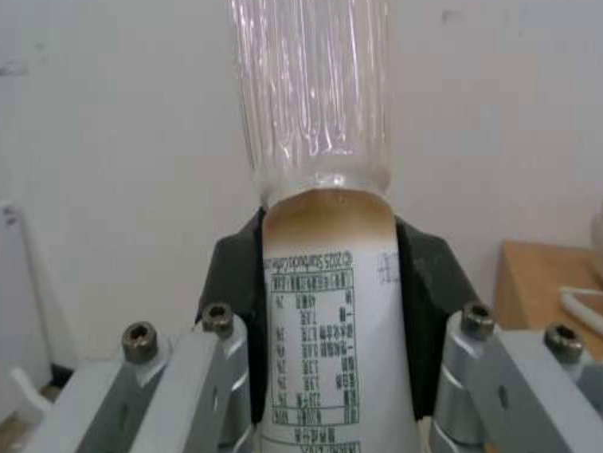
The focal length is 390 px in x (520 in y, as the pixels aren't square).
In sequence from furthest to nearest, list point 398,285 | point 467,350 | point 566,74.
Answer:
point 566,74 → point 398,285 → point 467,350

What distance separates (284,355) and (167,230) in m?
0.78

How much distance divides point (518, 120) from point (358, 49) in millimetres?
554

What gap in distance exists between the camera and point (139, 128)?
31.31 inches

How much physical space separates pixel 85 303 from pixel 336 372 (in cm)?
103.0

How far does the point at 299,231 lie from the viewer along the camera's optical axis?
0.11 metres

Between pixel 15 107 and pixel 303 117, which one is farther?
pixel 15 107

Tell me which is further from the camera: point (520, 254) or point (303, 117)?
point (520, 254)

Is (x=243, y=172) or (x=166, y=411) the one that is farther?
(x=243, y=172)

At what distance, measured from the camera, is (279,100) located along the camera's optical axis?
0.397ft

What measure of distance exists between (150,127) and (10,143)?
0.42m

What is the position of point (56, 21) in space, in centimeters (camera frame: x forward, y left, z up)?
(80.7, 51.5, 32.3)

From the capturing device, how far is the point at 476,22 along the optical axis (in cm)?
56.8

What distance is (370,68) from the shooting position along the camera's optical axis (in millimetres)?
121

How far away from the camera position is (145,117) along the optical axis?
785mm

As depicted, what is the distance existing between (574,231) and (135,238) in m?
0.83

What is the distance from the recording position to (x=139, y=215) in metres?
0.84

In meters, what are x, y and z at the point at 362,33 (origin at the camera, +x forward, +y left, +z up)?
(0.121, -0.018, 0.044)

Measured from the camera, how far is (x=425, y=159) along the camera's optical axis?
0.63 m

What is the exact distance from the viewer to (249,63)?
0.12 meters

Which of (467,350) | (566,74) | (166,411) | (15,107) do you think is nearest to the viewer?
(166,411)

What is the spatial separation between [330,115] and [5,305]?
1104 millimetres

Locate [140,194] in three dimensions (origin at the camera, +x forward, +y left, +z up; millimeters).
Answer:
(831, 347, 51)
